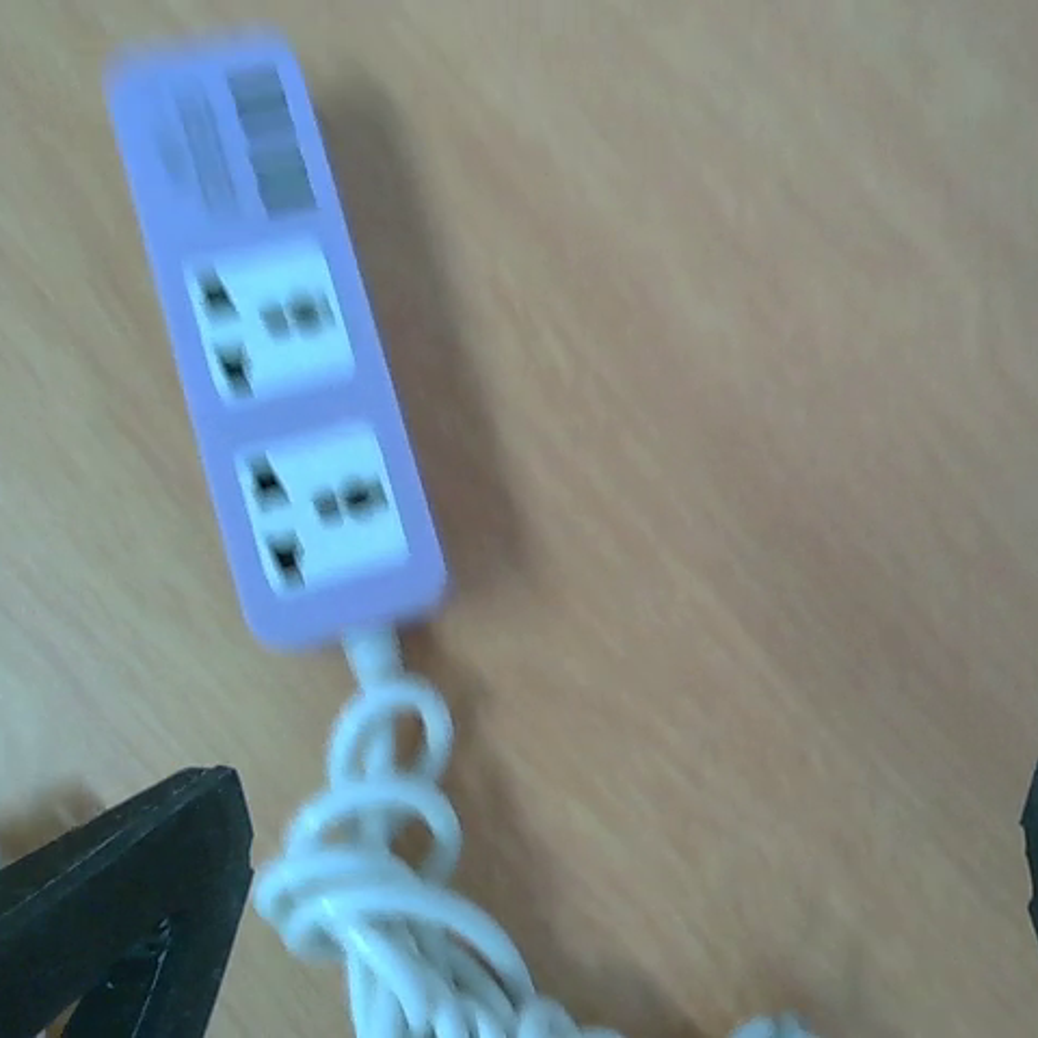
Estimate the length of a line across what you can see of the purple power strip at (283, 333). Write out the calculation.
Physical size ~ 4.9 cm
Opposite edges: (177, 362), (371, 310)
Size in the image = sqrt((371 - 177)**2 + (362 - 310)**2) = 201 px
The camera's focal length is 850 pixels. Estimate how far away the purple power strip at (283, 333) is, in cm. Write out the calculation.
Distance = focal length * physical size / size in the image = 850 * 4.9 / 201 = 20.7 cm
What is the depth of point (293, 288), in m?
0.217
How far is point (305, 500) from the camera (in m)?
0.210
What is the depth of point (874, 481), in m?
0.265
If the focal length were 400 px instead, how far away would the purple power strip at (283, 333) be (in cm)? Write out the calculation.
Distance = focal length * physical size / size in the image = 400 * 4.9 / 201 = 9.8 cm
